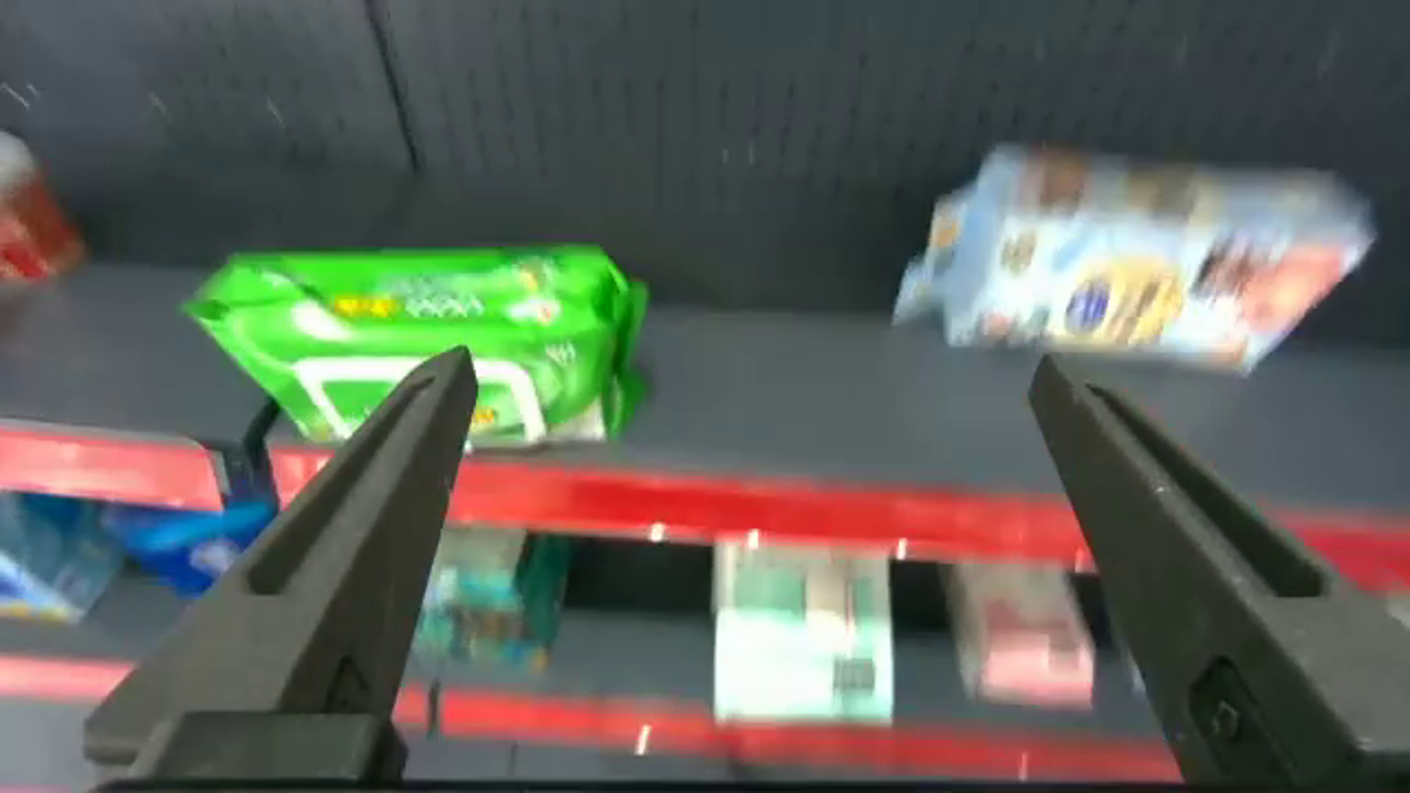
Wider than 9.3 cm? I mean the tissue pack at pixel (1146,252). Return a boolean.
true
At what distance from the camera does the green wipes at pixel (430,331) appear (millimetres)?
345
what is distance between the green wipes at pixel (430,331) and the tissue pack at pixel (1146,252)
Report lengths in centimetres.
39.2
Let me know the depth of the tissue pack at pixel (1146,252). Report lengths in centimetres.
41.2
